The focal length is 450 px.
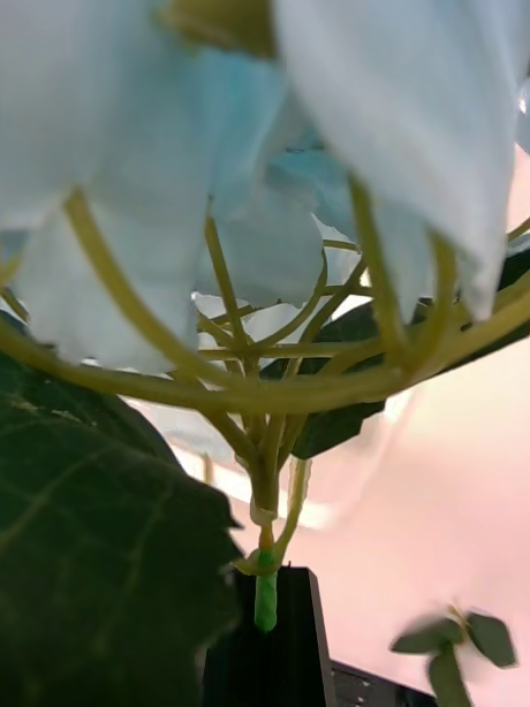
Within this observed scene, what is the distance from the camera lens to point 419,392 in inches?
13.62

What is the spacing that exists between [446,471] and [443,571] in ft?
0.275

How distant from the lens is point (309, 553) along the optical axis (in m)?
0.366

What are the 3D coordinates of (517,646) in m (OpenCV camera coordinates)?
(0.205, 0.238, 0.361)

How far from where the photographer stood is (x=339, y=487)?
1.176 feet

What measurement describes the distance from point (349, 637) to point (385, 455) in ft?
0.522

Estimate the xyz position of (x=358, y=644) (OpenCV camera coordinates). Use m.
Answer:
(0.078, 0.242, 0.371)

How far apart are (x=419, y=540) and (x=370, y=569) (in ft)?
0.152

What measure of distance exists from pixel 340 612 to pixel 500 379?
8.98 inches

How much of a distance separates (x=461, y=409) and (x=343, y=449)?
95 mm

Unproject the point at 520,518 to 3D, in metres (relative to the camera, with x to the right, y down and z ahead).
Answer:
(0.200, 0.130, 0.350)

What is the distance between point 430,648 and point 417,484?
0.460ft

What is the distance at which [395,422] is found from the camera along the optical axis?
0.349 metres

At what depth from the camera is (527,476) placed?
0.346 metres

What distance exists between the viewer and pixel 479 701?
14.51 inches

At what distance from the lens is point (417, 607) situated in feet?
1.194

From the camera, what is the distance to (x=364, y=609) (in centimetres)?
36.8

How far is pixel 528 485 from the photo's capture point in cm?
34.7
